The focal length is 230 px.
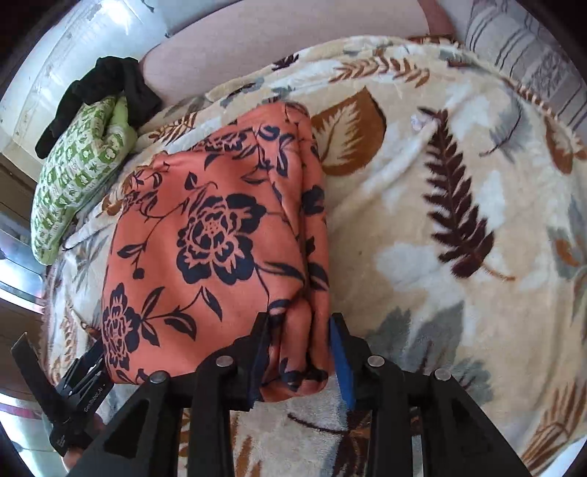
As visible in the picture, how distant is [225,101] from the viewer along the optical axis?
0.311m

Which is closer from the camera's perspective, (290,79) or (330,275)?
(330,275)

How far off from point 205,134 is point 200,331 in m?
0.289

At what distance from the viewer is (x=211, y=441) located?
0.041m

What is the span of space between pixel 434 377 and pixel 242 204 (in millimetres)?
146

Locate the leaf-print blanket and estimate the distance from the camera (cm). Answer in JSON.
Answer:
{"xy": [440, 228], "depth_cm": 15.5}

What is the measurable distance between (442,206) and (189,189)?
0.219 meters

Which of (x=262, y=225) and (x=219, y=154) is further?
(x=219, y=154)

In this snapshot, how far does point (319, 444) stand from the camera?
0.121 meters

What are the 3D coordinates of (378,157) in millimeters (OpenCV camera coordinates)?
(80, -100, 198)

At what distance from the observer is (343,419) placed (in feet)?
0.413

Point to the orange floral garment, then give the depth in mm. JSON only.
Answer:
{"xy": [206, 239], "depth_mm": 144}

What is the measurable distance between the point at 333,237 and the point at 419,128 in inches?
6.47

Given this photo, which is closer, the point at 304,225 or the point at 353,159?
the point at 304,225

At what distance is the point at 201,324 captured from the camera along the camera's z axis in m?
0.124

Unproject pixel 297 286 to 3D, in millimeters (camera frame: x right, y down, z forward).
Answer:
(0, 15, 123)

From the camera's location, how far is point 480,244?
13.8cm

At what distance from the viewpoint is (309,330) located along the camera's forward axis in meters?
0.117

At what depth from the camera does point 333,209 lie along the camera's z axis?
0.605ft
